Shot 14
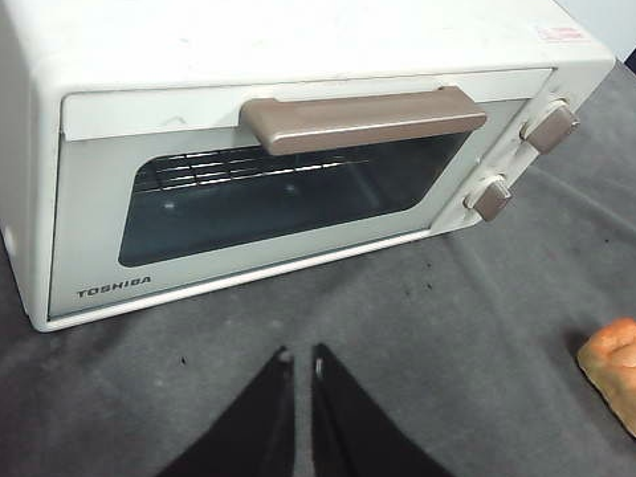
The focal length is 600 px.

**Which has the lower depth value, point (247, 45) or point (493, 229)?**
Point (247, 45)

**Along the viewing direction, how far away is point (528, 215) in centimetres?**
61.3 cm

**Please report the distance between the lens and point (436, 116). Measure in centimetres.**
29.9 cm

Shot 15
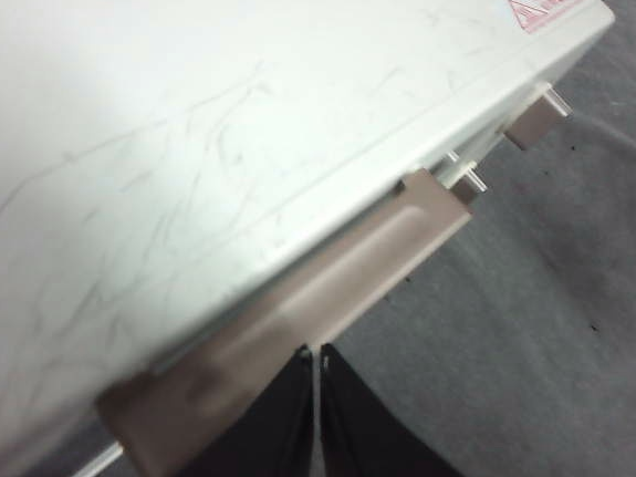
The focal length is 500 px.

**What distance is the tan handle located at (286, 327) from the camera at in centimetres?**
14.8 cm

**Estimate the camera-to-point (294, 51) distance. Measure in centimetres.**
17.7 cm

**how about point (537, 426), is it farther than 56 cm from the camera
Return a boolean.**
False

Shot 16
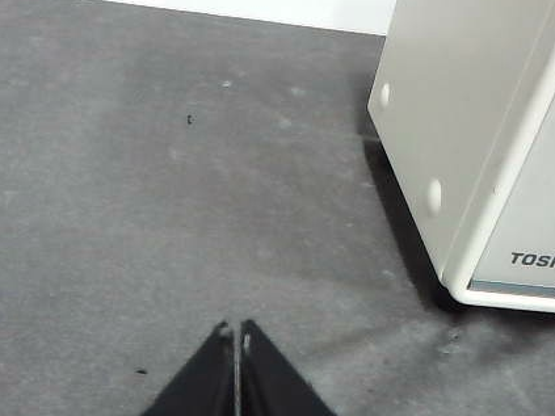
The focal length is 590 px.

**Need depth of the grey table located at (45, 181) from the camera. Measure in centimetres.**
36.4 cm

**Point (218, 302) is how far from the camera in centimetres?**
30.1 cm

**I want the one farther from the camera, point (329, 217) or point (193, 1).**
Point (193, 1)

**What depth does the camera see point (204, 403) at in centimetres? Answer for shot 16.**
8.7 cm

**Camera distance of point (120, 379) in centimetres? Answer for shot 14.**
36.2 cm

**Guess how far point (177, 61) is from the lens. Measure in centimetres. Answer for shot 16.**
56.2 cm

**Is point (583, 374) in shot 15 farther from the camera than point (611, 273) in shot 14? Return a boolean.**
False

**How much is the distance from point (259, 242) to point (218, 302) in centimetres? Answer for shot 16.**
5.7 cm

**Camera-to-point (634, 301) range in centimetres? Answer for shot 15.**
43.8 cm

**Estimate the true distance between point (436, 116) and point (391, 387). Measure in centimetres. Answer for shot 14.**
20.7 cm

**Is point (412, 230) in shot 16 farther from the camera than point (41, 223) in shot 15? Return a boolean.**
True

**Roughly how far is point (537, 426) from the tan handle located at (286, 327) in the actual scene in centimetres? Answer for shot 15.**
29.4 cm

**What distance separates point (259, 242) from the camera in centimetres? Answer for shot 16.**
34.7 cm

